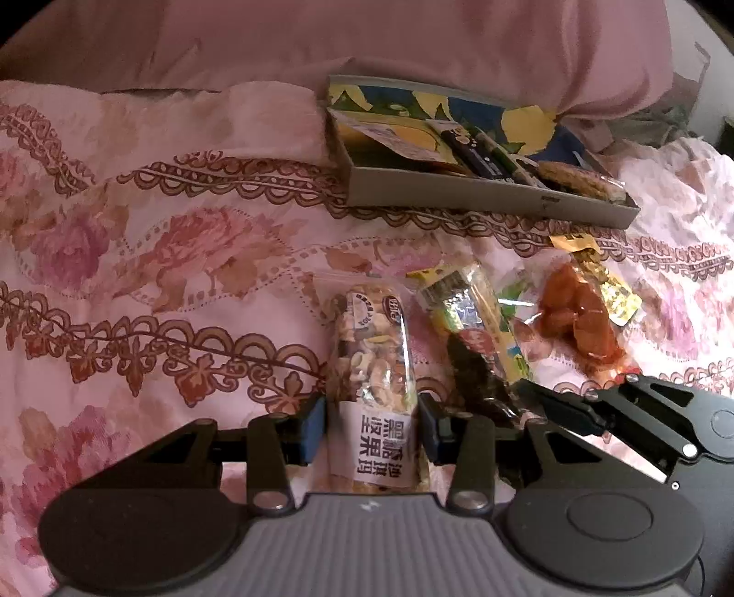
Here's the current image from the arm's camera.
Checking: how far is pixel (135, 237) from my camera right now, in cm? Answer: 22.3 centimetres.
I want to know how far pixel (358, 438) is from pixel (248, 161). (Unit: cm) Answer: 24.3 centimetres.
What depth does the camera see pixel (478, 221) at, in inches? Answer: 10.7 inches.
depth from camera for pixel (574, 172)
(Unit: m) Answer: 0.306 metres.
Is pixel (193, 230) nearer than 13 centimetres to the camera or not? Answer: No.
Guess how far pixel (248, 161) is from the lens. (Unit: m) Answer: 0.256 metres.
